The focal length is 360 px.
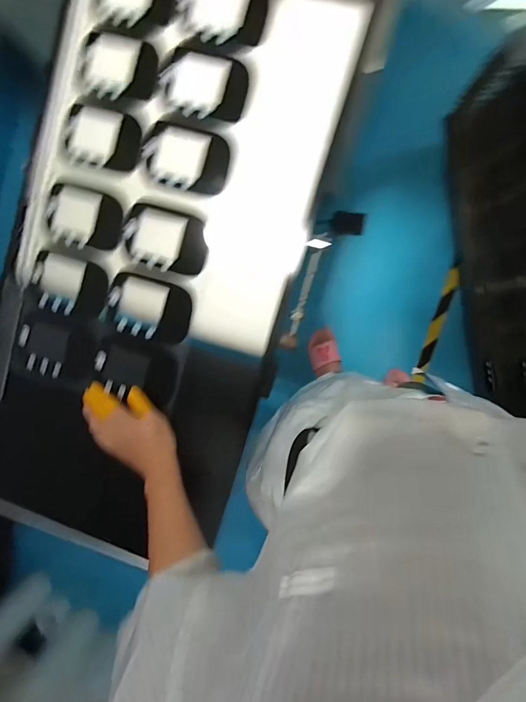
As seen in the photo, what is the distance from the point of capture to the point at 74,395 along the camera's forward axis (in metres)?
0.591

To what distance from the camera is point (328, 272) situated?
1.215 m

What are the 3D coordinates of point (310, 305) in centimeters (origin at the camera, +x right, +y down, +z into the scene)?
(16.0, -15.9, 122.0)

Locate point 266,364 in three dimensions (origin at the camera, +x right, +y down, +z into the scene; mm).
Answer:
(4, 18, 533)

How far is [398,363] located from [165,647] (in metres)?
1.201

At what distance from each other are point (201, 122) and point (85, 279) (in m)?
0.284

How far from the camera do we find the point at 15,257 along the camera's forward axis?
0.552 metres

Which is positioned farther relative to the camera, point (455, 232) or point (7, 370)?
point (455, 232)

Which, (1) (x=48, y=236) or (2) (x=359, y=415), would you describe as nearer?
(2) (x=359, y=415)

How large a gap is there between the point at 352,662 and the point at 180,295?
0.446m

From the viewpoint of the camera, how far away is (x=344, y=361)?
4.219ft

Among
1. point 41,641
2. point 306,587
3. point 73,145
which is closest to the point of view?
point 306,587

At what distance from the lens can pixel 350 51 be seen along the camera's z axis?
1.511 feet

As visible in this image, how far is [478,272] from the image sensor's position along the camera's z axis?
1020 millimetres

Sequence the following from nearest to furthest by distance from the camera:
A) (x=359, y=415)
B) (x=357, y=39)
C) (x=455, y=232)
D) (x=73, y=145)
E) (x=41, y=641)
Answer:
(x=359, y=415), (x=357, y=39), (x=73, y=145), (x=455, y=232), (x=41, y=641)

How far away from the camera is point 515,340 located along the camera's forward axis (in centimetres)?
93.6

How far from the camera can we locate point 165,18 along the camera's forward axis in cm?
49.0

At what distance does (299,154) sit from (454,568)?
488 millimetres

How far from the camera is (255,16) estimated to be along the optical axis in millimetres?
477

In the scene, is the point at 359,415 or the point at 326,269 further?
the point at 326,269

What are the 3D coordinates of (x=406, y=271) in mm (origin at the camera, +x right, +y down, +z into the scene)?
(485, -274, 1220)

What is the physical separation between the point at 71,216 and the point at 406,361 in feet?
3.685

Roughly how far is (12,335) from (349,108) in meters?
0.992
